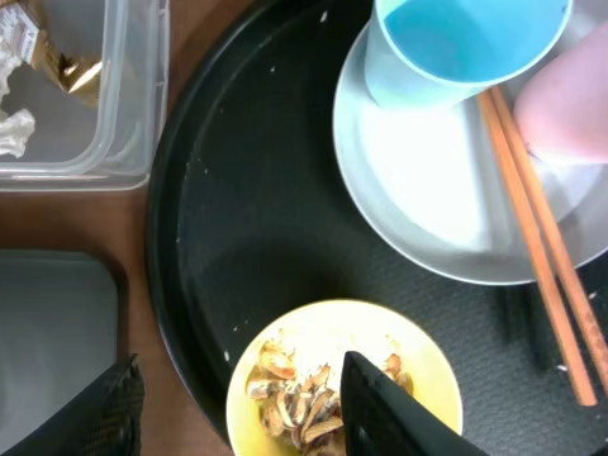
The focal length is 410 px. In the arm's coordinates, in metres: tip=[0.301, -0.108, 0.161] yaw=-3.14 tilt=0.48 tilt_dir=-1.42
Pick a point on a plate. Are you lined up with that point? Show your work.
Plate: pixel (419, 172)
Where the gripper would land: (264, 287)
Gap right in the image: about 0.096 m
Gap up in the image: about 0.072 m
Image right, in the arm's axes = (cos(yaw), sin(yaw)) = (cos(-3.14), sin(-3.14)) = (-1.000, -0.002)
Image up, in the arm's axes = (-sin(yaw), cos(yaw)) = (0.002, -1.000)
Move = gap right * image right + gap up * image up = 0.096 * (-1.000, -0.002) + 0.072 * (0.002, -1.000) = (-0.096, -0.072) m
Goal = tip + move = (0.301, -0.108) + (-0.096, -0.072) = (0.205, -0.180) m
Length of the move = sqrt((-0.096)^2 + (-0.072)^2) = 0.120 m
Lined up (within 0.02 m)? 0.120 >= 0.02, so no
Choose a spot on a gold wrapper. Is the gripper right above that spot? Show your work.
Gold wrapper: pixel (43, 57)
Where the gripper would land: (264, 287)
Gap right in the image: about -0.124 m
Gap up in the image: about 0.131 m
Image right, in the arm's axes = (cos(yaw), sin(yaw)) = (cos(-3.14), sin(-3.14)) = (-1.000, -0.002)
Image up, in the arm's axes = (-sin(yaw), cos(yaw)) = (0.002, -1.000)
Move = gap right * image right + gap up * image up = -0.124 * (-1.000, -0.002) + 0.131 * (0.002, -1.000) = (0.124, -0.131) m
Goal = tip + move = (0.301, -0.108) + (0.124, -0.131) = (0.425, -0.239) m
Length of the move = sqrt(0.124^2 + (-0.131)^2) = 0.180 m
Lined up (within 0.02 m)? 0.180 >= 0.02, so no
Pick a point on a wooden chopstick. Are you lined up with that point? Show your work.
Wooden chopstick: pixel (575, 291)
Where the gripper would land: (264, 287)
Gap right in the image: about 0.169 m
Gap up in the image: about 0.004 m
Image right, in the arm's axes = (cos(yaw), sin(yaw)) = (cos(-3.14), sin(-3.14)) = (-1.000, -0.002)
Image up, in the arm's axes = (-sin(yaw), cos(yaw)) = (0.002, -1.000)
Move = gap right * image right + gap up * image up = 0.169 * (-1.000, -0.002) + 0.004 * (0.002, -1.000) = (-0.169, -0.004) m
Goal = tip + move = (0.301, -0.108) + (-0.169, -0.004) = (0.132, -0.112) m
Length of the move = sqrt((-0.169)^2 + (-0.004)^2) = 0.169 m
Lined up (within 0.02 m)? 0.169 >= 0.02, so no
